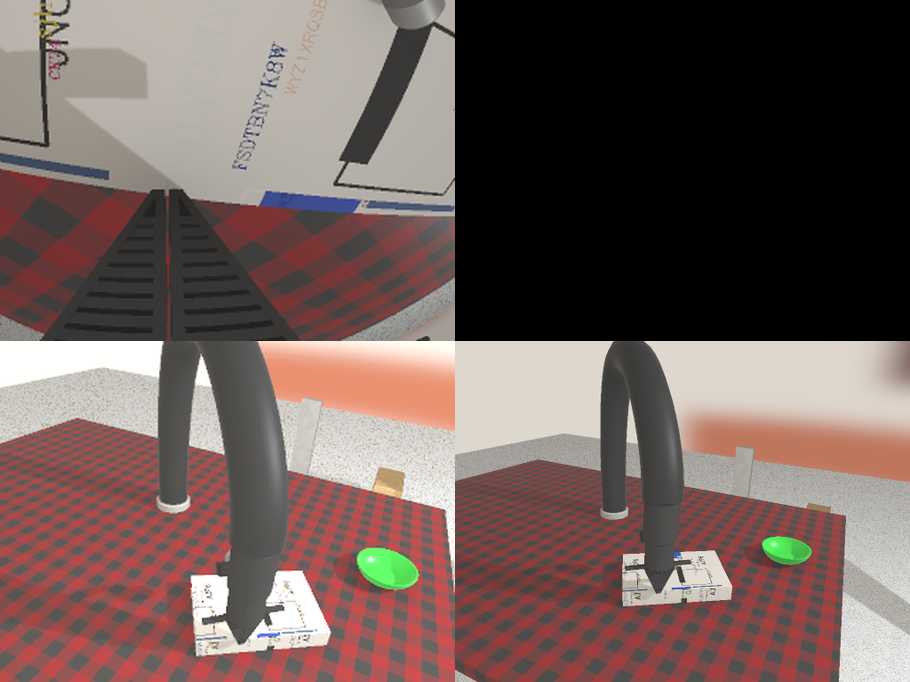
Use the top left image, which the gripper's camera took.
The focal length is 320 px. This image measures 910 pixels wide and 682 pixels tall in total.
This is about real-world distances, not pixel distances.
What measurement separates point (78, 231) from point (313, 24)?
0.485 ft

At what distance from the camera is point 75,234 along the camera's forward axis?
0.513ft

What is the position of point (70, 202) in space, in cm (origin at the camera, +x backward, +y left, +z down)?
(-14.0, 7.5, 1.7)

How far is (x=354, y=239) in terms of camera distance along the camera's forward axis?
0.620ft

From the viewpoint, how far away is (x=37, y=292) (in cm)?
20.0

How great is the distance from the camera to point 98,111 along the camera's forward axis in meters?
0.076

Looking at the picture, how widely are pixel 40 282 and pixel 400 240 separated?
0.254m

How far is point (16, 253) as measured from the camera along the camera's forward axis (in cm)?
16.6

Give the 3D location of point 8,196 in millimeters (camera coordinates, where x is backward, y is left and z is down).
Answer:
(-134, 109, 16)

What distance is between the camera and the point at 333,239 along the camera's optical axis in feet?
0.607

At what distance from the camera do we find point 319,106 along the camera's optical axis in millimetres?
84

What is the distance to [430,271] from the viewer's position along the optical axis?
0.253 m

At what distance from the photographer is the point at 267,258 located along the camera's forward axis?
0.188 m

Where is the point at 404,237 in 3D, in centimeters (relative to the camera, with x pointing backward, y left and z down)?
(-20.1, -12.7, 4.9)
